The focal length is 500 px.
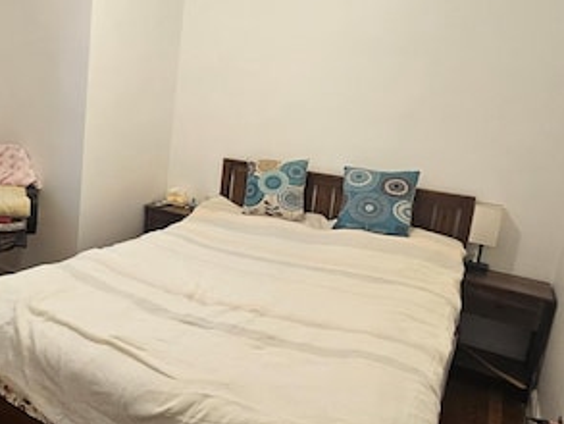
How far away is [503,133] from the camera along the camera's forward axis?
9.64ft

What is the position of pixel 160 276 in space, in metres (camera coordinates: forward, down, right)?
(1.98, 0.26, -0.50)

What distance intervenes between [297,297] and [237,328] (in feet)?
1.24

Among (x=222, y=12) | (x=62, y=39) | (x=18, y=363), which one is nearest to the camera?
(x=18, y=363)

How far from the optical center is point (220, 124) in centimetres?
347

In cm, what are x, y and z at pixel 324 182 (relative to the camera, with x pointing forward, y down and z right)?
(322, -19, 24)

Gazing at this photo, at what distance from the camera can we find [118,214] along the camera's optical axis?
3235mm

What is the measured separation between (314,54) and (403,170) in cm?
89

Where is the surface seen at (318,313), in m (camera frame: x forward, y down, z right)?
(1.86, 0.36, 0.11)

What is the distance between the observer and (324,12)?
3.13m

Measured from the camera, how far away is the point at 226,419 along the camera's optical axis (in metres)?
1.23

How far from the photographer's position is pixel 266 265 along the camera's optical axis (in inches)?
92.6

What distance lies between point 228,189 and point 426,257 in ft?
4.54

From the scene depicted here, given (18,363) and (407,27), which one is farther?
(407,27)

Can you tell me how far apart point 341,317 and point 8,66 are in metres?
2.57

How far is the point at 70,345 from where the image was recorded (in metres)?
1.41

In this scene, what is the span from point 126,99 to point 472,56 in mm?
2012

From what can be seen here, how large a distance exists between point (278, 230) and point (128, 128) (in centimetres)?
121

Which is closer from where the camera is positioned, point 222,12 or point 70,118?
point 70,118

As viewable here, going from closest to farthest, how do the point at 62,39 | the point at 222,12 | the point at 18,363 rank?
the point at 18,363 → the point at 62,39 → the point at 222,12

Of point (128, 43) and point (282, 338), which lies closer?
point (282, 338)

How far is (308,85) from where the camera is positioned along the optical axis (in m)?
3.23

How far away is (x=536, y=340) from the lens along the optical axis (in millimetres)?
2756
